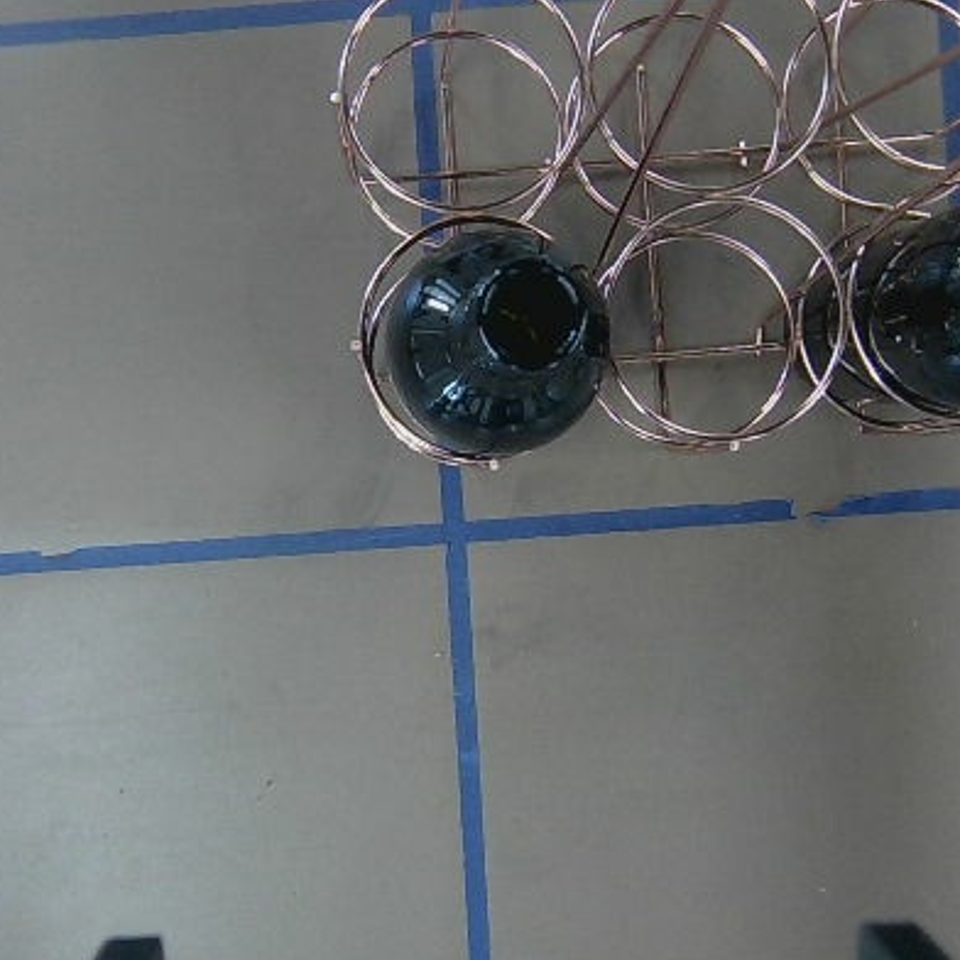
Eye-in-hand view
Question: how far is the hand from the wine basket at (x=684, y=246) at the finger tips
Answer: 417 millimeters

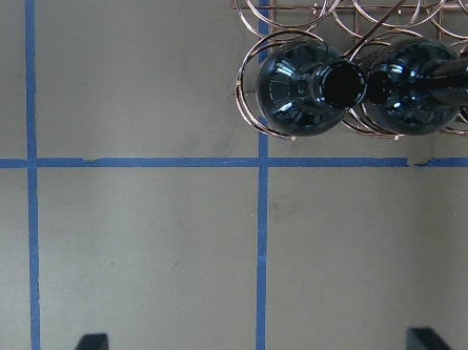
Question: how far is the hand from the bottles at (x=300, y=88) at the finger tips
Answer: 186 millimeters

